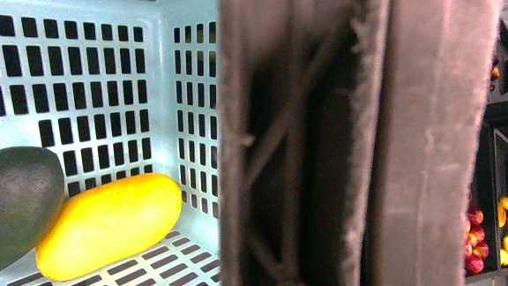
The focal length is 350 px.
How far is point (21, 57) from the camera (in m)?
0.246
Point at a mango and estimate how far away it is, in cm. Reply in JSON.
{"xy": [115, 221], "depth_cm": 27.4}
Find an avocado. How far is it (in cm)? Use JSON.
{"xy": [32, 179], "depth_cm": 21.9}
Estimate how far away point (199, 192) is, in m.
0.330
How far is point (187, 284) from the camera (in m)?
0.283
